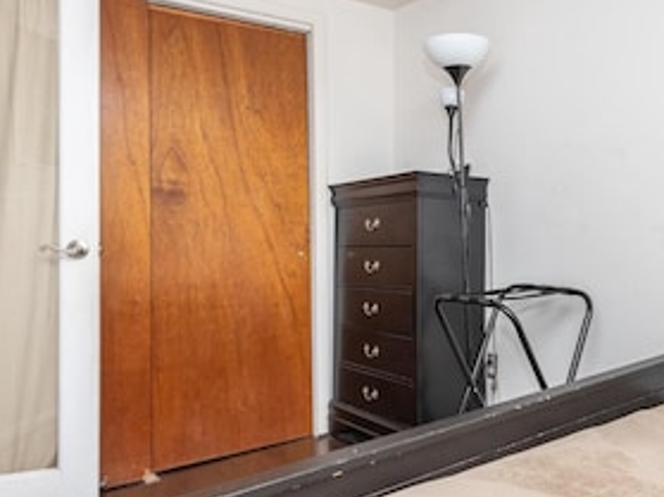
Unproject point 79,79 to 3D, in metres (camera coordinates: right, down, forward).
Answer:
(-0.85, -0.59, 2.24)

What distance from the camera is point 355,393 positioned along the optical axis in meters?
2.97

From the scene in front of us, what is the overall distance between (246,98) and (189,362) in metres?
1.22

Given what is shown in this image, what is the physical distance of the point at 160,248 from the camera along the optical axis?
279cm

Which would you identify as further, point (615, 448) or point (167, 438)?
point (167, 438)

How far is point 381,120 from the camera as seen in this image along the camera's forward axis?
3267mm

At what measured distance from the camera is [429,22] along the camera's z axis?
10.0 feet

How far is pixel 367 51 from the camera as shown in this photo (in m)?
3.22

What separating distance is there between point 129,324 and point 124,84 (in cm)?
99

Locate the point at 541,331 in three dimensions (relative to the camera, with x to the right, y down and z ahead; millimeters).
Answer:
(860, 332, 2513)

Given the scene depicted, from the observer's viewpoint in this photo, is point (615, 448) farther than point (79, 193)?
No

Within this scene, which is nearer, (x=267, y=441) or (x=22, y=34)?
(x=22, y=34)

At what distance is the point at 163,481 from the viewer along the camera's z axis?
8.98 feet

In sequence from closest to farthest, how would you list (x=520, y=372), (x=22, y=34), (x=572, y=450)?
(x=572, y=450), (x=22, y=34), (x=520, y=372)

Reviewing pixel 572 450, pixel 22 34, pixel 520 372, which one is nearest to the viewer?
pixel 572 450

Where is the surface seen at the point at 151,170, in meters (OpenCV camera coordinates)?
(-0.75, -0.34, 2.75)

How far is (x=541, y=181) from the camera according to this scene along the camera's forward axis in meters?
2.46

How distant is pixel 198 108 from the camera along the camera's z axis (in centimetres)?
286

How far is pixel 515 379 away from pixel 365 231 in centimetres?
92

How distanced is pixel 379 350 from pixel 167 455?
3.28 ft

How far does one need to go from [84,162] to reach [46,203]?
19 cm

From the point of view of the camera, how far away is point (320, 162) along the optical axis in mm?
3092

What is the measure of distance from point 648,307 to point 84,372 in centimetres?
194
